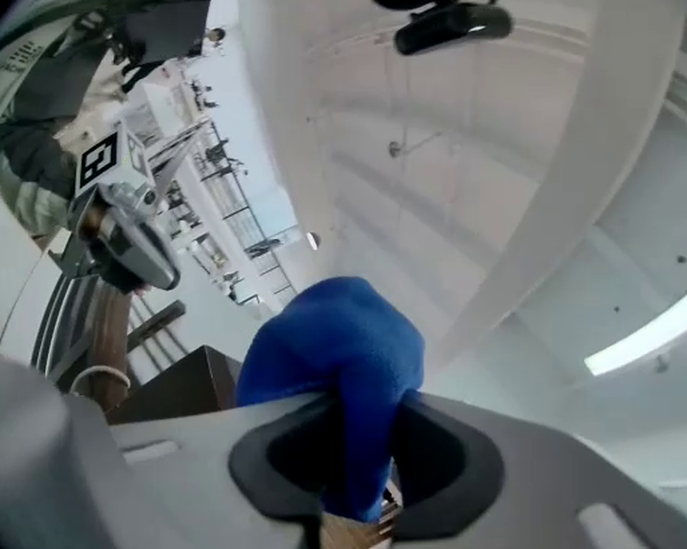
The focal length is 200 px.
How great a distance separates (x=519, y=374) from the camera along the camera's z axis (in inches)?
78.57

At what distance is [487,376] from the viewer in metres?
2.16

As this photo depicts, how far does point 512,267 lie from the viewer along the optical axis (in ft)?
2.43

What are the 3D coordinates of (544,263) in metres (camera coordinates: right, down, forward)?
(0.800, -0.059, 0.579)

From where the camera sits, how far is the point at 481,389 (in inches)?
82.19

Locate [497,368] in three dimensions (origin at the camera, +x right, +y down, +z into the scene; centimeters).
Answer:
(216.0, 131.3, 216.7)

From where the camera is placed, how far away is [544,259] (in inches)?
22.53

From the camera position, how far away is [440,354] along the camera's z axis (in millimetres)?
1840

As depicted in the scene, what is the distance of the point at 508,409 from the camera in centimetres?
179.9

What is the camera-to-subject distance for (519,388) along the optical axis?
6.226 ft

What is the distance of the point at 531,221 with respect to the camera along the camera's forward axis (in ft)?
1.88

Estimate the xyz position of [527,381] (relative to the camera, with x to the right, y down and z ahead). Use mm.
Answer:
(2550, 1486, 1901)
